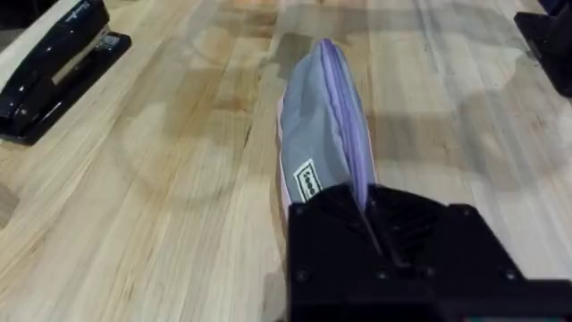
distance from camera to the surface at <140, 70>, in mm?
389 millimeters
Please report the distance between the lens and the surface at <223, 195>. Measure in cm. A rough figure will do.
29 centimeters
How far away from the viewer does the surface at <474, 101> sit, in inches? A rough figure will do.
16 inches
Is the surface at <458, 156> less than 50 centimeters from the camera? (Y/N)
Y
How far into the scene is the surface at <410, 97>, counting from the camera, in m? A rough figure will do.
0.40 meters
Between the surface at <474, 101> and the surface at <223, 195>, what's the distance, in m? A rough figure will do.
0.32 meters
